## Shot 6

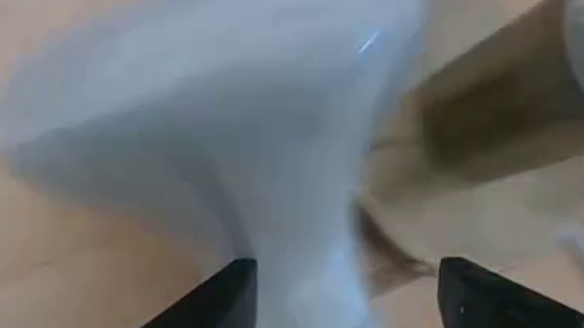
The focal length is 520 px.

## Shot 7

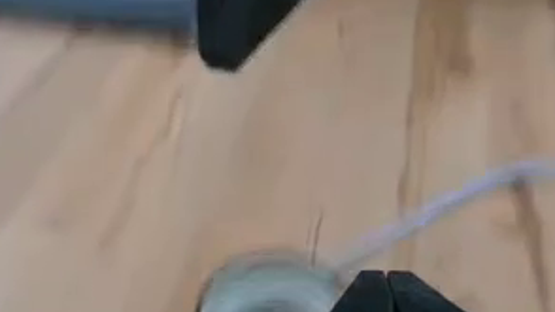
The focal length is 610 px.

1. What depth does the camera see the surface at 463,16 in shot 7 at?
441 mm
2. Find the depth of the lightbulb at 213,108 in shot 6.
140 mm
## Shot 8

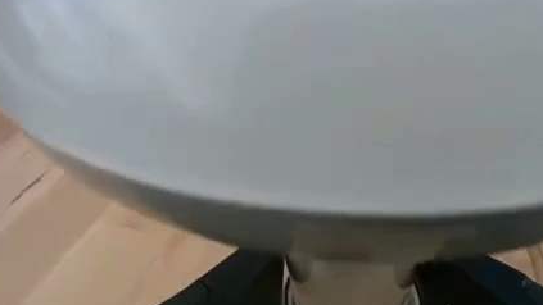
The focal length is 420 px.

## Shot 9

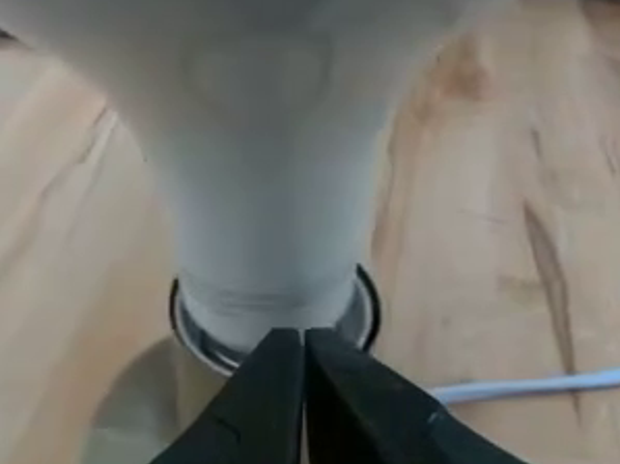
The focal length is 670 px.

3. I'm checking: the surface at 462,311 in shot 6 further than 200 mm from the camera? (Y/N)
N
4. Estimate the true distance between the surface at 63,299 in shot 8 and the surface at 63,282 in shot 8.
10 mm
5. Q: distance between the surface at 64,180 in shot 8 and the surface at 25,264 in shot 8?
64 mm
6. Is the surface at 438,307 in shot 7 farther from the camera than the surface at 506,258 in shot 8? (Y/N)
N
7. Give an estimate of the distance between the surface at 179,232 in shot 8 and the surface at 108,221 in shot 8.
43 mm
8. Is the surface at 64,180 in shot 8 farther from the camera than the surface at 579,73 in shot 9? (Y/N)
N
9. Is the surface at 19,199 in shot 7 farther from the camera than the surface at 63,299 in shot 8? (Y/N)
Y
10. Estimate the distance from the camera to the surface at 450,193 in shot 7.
307 mm
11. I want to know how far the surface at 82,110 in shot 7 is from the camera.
361 mm
